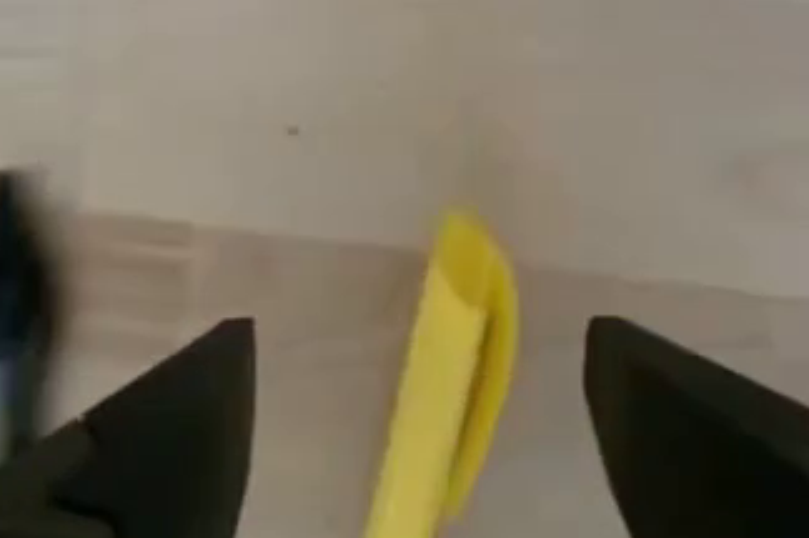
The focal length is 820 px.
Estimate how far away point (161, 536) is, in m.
0.068
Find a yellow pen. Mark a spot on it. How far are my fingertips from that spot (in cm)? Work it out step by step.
Where the fingertips would meet: pixel (420, 347), depth: about 10.9 cm
Yellow pen: pixel (432, 411), depth: about 14.5 cm
Forward = object depth - fingertip depth = 14.5 - 10.9 = 3.6 cm
Right of the fingertips: about 0.6 cm
Down from the fingertips: about 1.8 cm
Total distance = sqrt(forward^2 + right^2 + down^2) = sqrt(3.6^2 + 0.6^2 + 1.8^2) = 4.1 cm
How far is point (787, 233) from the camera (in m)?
0.139
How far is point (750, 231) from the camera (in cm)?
14.0
